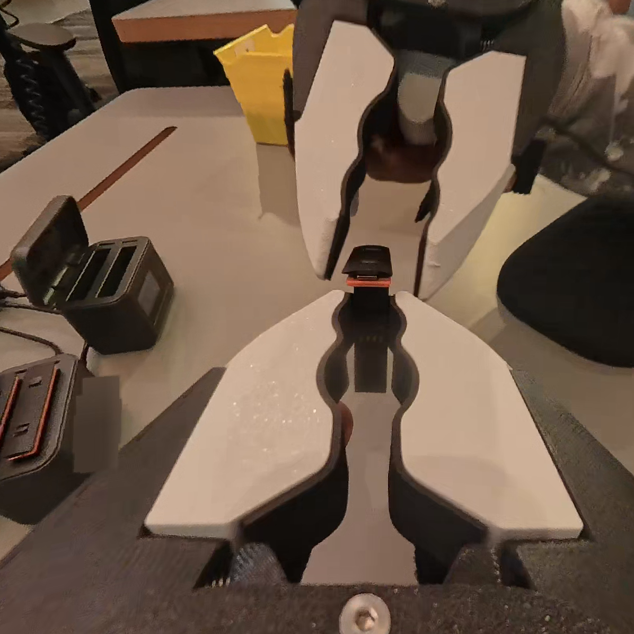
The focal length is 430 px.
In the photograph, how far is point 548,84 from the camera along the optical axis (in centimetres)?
14.2

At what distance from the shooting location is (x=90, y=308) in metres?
0.30

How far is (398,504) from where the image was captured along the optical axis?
0.07m

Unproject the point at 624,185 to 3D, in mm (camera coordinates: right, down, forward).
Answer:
(205, -87, 262)

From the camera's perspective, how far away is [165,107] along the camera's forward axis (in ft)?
2.28

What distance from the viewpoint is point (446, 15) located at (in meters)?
0.15

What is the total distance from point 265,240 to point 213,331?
0.11 metres

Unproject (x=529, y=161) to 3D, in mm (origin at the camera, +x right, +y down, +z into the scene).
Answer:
(91, -66, 173)

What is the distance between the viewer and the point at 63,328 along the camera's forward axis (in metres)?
0.36

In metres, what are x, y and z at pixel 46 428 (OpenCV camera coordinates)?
(-0.132, 0.056, 0.231)

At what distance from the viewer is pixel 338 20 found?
0.16 metres

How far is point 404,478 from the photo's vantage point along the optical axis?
6.8 centimetres

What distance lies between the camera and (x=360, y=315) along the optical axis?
0.409 ft

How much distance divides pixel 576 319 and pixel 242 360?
24.0 cm
